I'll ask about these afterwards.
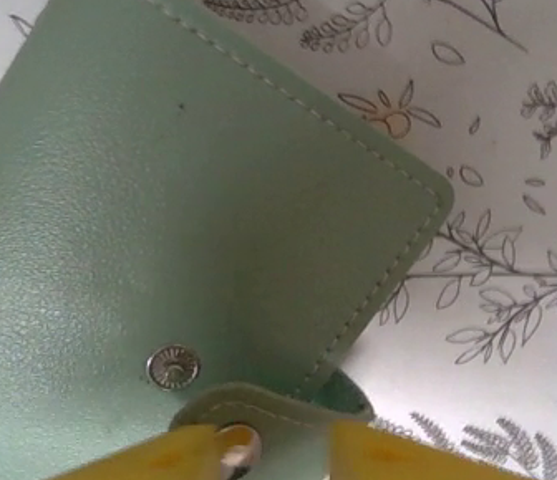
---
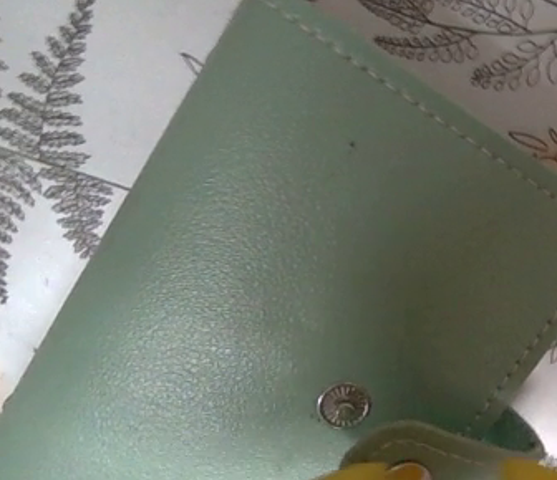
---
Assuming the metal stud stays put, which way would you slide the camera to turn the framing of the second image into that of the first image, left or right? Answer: Right
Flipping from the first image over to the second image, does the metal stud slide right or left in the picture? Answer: Right
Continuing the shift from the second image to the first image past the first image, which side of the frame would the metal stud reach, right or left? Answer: Left
